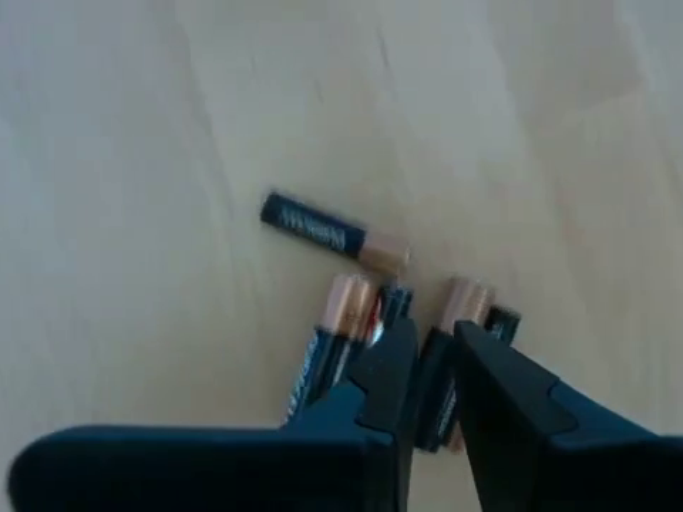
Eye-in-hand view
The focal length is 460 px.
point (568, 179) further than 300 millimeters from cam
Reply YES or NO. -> NO
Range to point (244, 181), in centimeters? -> 13.9 centimeters
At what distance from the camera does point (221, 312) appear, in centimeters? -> 13.4 centimeters
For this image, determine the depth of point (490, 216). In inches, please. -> 5.5 inches
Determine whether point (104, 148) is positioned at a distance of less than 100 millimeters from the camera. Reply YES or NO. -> NO
